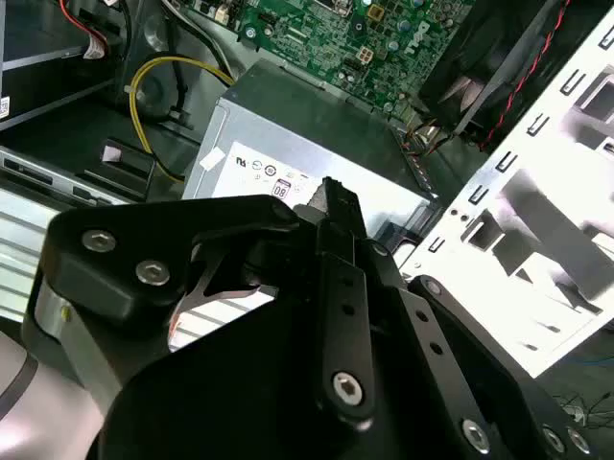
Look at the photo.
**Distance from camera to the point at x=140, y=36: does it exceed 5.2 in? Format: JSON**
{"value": true}

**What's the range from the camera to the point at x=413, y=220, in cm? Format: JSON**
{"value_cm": 23.0}

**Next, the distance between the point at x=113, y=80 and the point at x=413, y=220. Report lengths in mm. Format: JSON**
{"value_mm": 289}

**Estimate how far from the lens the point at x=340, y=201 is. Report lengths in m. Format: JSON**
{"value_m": 0.151}

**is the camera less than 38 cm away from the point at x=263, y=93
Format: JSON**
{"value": true}

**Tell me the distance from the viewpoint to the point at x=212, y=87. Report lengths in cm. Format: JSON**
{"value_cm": 34.4}

